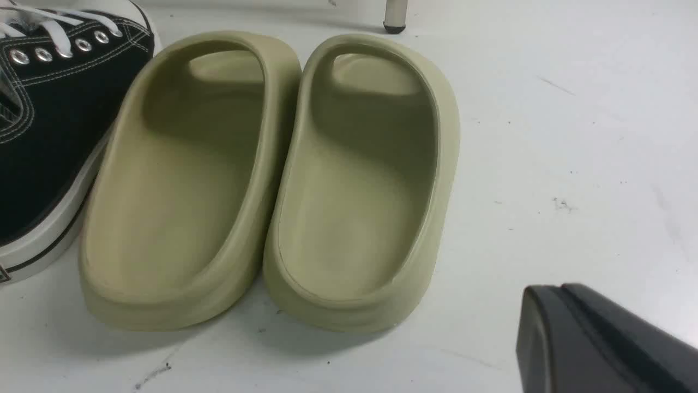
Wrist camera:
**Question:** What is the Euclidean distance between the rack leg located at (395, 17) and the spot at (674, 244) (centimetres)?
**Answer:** 32.7

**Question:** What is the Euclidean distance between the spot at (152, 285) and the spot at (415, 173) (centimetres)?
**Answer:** 15.5

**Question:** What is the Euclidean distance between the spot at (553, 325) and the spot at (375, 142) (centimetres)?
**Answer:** 22.1

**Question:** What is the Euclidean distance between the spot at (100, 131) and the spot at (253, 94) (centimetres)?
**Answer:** 9.7

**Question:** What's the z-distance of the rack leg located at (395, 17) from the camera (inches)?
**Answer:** 19.7

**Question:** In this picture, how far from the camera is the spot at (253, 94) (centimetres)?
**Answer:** 33.4

